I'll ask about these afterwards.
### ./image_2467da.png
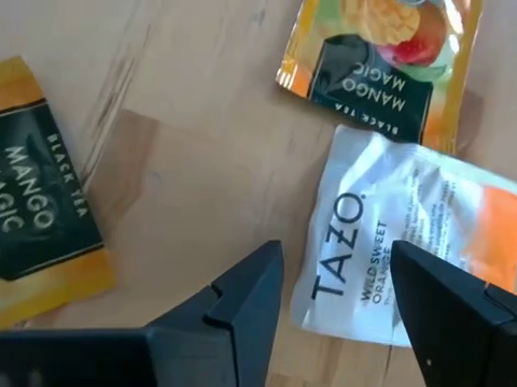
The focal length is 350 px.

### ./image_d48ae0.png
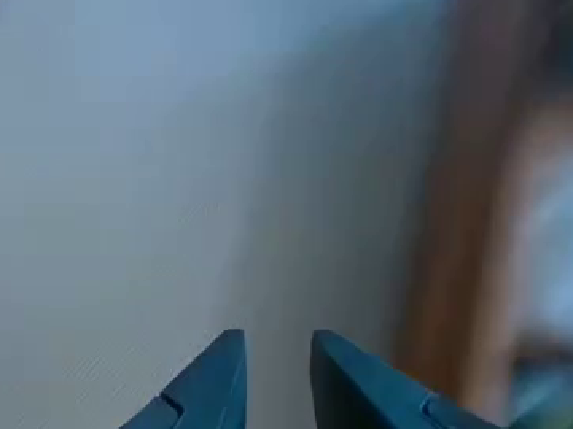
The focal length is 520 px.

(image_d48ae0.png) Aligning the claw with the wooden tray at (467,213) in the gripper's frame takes 69 mm to the right and 9 mm up.
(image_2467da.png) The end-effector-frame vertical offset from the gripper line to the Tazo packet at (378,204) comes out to 18 mm up.
